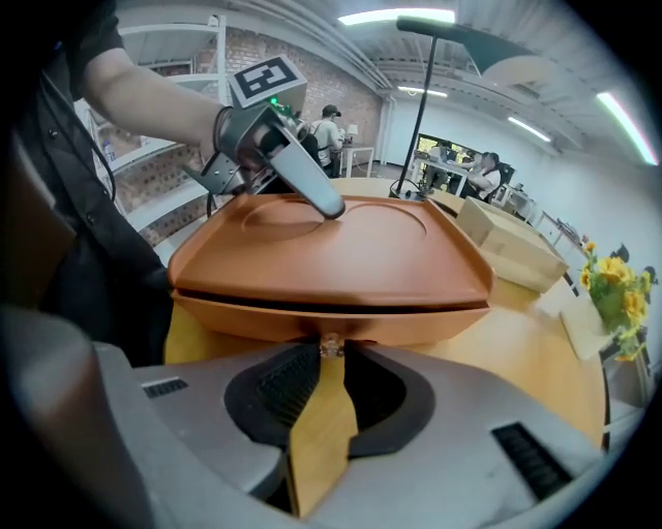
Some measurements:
Query: Could you estimate how far the small clasp is from the camera? Tell me briefly. It may not be in the frame, in which case answer "missing".
Result: Somewhere near 10.1 centimeters.
Query: Camera distance of the spot at (x=377, y=267)? Tell me briefly.
Result: 10.2 centimeters from the camera.
